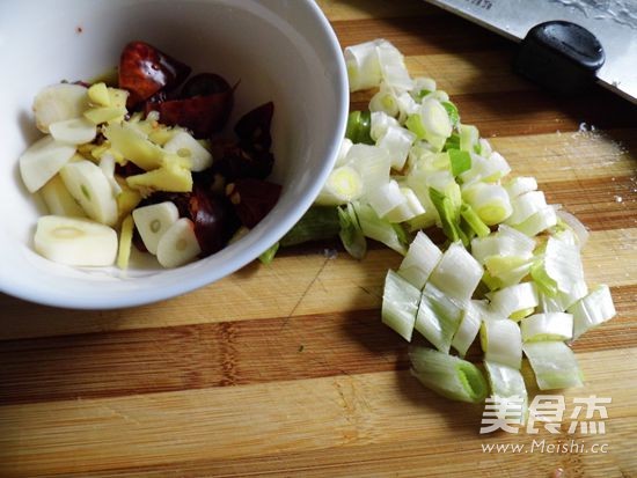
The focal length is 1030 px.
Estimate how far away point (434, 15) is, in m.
0.415
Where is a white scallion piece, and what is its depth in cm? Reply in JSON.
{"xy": [448, 375], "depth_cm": 32.1}
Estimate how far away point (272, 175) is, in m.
0.340
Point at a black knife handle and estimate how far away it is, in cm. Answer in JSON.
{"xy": [559, 57], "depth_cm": 37.9}
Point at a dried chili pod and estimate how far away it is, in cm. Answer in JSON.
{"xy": [196, 112], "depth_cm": 34.2}
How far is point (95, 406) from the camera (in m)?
0.315
